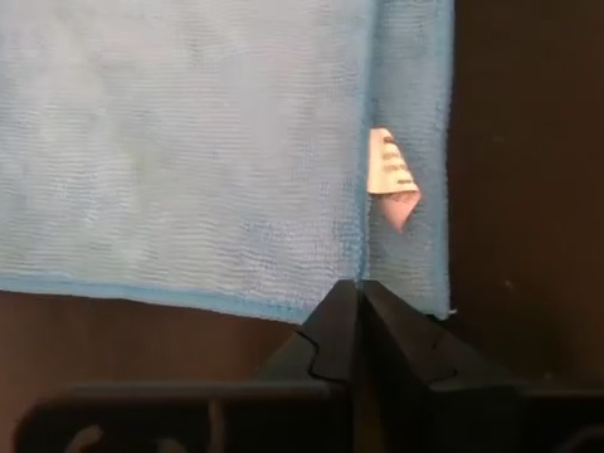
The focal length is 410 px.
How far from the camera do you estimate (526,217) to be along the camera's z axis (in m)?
0.127

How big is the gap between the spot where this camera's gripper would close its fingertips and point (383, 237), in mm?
29

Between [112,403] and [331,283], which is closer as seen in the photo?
[112,403]

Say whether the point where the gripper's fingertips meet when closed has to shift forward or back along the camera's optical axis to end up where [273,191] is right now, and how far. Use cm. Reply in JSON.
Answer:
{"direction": "forward", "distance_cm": 2.7}

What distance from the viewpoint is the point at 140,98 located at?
0.490 ft

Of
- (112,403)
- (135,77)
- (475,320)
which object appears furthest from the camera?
(135,77)

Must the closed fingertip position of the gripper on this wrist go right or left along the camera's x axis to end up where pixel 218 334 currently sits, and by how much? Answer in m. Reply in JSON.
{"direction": "left", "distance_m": 0.044}

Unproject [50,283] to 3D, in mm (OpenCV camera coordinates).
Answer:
(-88, 20, 146)

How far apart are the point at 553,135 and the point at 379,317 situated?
94mm

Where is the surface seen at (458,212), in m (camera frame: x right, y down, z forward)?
(0.051, -0.005, 0.130)

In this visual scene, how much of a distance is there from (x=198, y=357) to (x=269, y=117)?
8.5 centimetres

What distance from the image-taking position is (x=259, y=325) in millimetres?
134

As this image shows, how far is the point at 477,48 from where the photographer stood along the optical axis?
0.136m

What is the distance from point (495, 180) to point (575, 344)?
0.056 meters

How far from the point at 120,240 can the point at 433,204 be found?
106 mm

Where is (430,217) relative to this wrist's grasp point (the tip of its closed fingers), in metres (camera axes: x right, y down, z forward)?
(0.026, -0.023, 0.021)

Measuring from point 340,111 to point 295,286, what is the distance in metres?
0.060

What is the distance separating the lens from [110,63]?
153 millimetres

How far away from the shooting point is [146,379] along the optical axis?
0.462ft

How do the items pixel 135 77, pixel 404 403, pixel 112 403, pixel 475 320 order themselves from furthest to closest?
pixel 135 77 > pixel 475 320 > pixel 404 403 > pixel 112 403

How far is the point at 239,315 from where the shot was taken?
0.442 ft

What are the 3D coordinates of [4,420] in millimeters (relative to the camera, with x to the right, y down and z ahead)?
(-107, 70, 150)

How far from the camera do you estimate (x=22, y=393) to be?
0.492 feet

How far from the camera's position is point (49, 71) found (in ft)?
0.518

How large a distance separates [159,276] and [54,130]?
69 millimetres

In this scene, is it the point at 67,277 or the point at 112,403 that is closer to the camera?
the point at 112,403
